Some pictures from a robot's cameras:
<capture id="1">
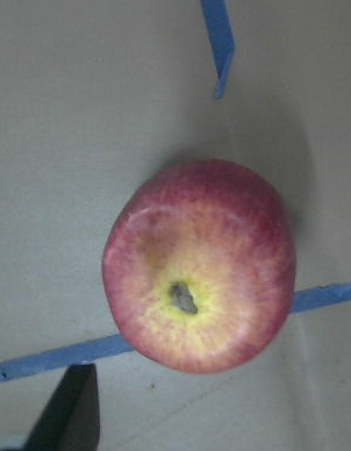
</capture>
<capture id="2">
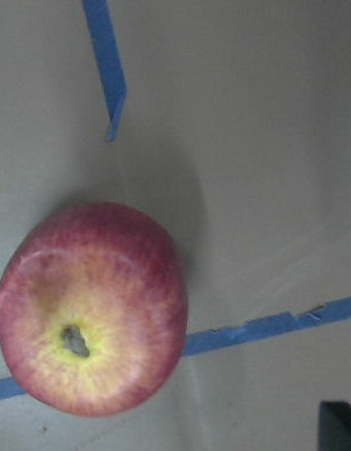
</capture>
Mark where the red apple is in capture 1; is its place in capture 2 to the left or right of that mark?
Left.

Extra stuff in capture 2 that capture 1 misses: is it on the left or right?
Right.

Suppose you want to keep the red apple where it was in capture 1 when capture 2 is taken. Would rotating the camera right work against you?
Yes.

